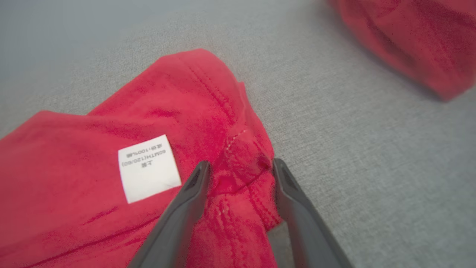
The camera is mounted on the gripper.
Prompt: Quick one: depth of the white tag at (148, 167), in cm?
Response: 9.6 centimetres

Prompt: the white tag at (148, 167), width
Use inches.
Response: 1.1 inches

